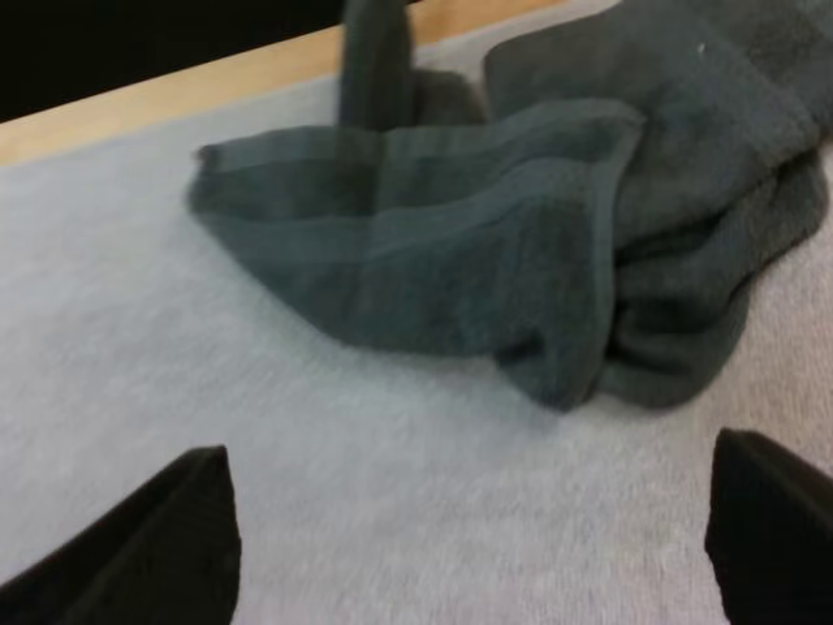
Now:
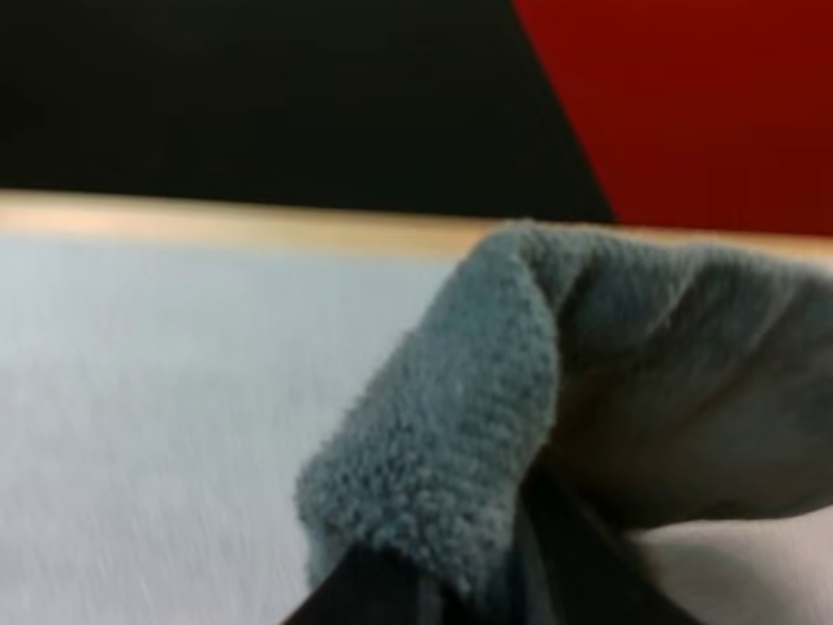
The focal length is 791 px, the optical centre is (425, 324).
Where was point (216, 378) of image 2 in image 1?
[86, 311]
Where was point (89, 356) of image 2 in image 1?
out of view
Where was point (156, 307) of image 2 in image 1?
[24, 246]
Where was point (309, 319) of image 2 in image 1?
[172, 212]
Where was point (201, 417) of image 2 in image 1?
[75, 362]
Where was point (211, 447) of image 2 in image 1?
[87, 395]
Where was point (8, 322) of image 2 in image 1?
out of view
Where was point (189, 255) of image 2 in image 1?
[49, 174]
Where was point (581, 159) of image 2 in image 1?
out of view
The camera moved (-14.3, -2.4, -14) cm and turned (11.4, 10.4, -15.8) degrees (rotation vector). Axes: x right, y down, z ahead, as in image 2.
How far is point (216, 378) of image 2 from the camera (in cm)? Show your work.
Same point in image 1: (86, 311)
Lens distortion: small
Corrected for the turn = (86, 311) rotated by (-11.4, -10.4, 15.8) degrees = (-105, 351)
Shift in x = -105 − 216 = -321 px
Pixels from centre = -105 − 425 = -530 px
Depth = (focal length × move right − pixels from centre × move ahead) ÷ shift = (791 × (-14.3) − (-530) × (-14)) ÷ (-321) = (-11311.3 − 7420) ÷ (-321) = -18731.3 ÷ (-321) = 58.4 cm
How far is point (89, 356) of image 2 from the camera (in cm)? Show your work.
Same point in image 1: out of view, so can't triangulate
Depth by eye ≈ 61.5 cm
